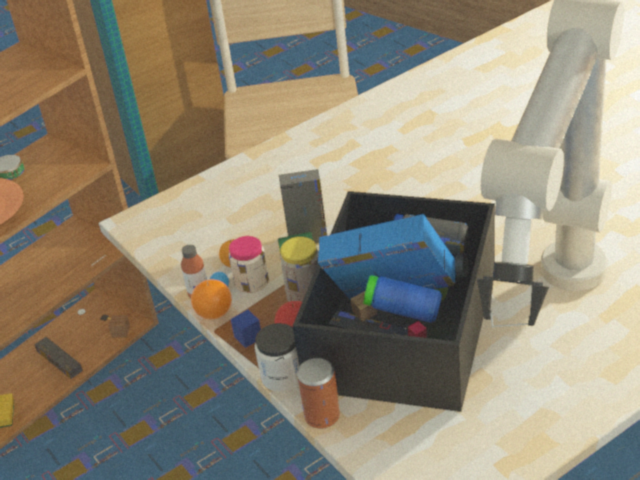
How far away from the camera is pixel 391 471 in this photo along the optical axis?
1959 millimetres

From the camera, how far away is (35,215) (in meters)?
3.06

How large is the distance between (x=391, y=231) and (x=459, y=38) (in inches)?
112.50

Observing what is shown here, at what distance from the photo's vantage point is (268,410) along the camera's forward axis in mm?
3280

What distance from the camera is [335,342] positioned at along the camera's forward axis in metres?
2.02

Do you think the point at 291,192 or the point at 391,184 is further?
the point at 391,184

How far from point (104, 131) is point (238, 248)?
989 mm

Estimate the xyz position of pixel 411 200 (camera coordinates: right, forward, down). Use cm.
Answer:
(18.3, 227.0, -7.9)

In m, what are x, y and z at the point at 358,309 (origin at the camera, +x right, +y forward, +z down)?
(0.072, 2.109, 0.129)

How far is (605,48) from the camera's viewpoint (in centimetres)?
190.0

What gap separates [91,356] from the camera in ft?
11.51

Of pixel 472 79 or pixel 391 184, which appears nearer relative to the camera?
pixel 391 184

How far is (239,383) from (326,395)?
4.630 feet

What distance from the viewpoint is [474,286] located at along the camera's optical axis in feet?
6.75

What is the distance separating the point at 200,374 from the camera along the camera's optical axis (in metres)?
3.42

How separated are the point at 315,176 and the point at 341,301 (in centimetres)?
26.9
